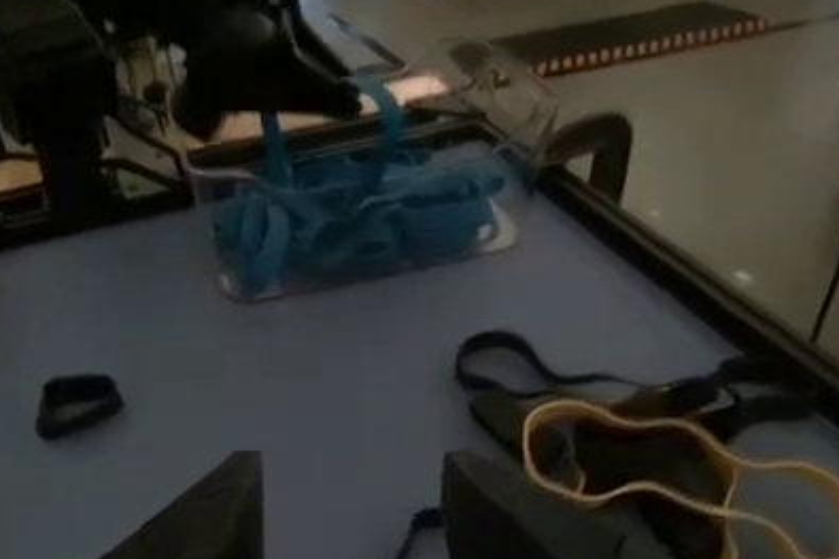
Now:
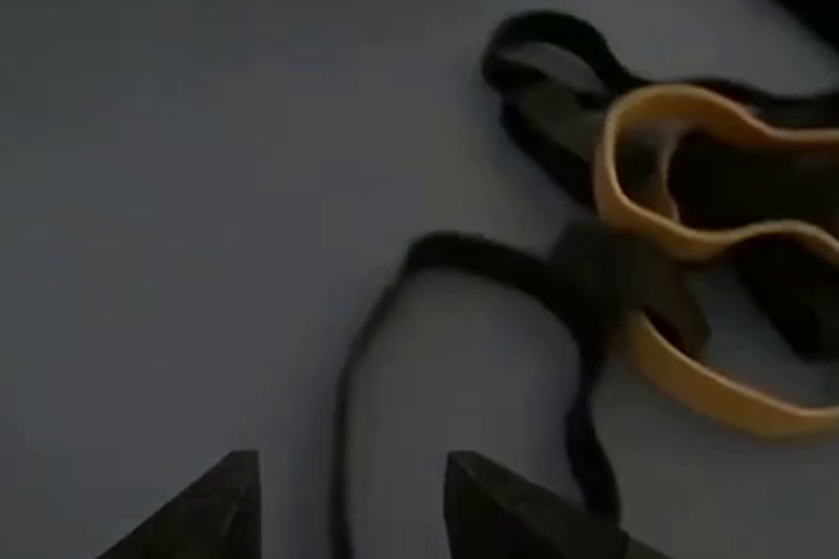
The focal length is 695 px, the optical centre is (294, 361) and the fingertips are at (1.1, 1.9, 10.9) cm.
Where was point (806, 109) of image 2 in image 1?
[653, 401]
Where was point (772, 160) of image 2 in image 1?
[633, 440]
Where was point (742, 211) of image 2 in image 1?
[623, 473]
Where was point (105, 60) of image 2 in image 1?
[210, 402]
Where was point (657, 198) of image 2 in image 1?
[568, 468]
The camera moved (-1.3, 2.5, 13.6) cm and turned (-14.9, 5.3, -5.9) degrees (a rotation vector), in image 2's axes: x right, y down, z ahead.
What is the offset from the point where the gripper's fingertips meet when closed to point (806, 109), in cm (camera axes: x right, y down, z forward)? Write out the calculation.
Same point in image 1: (653, 401)
Lens distortion: small
Corrected for the turn = (653, 401) rotated by (14.9, -5.3, 5.9) degrees = (582, 253)
Parallax in x = 582 - 806 = -224 px
Pixels from centre = 582 - 294 = 288 px
Depth = (focal length * move right - pixels from centre * move ahead) / parallax = (695 * (-1.3) - 288 * 13.6) / (-224) = (-903.5 - 3916.8) / (-224) = -4820.3 / (-224) = 21.5 cm
Right of the camera: about 16.1 cm
Down from the camera: about -7.9 cm
Offset = (right, down, depth) - fingertips = (16.1, -7.9, 21.5) - (1.1, 1.9, 10.9) = (15.0, -9.8, 10.6) cm
Between the fingers? no
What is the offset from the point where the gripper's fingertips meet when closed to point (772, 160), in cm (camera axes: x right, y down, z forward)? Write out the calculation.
Same point in image 1: (633, 440)
Lens distortion: small
Corrected for the turn = (633, 440) rotated by (14.9, -5.3, 5.9) degrees = (556, 289)
Parallax in x = 556 - 772 = -216 px
Pixels from centre = 556 - 294 = 262 px
Depth = (focal length * move right - pixels from centre * move ahead) / parallax = (695 * (-1.3) - 262 * 13.6) / (-216) = (-903.5 - 3563.2) / (-216) = -4466.7 / (-216) = 20.7 cm
Right of the camera: about 14.5 cm
Down from the camera: about -6.1 cm
Offset = (right, down, depth) - fingertips = (14.5, -6.1, 20.7) - (1.1, 1.9, 10.9) = (13.4, -8.0, 9.8) cm
Between the fingers? no
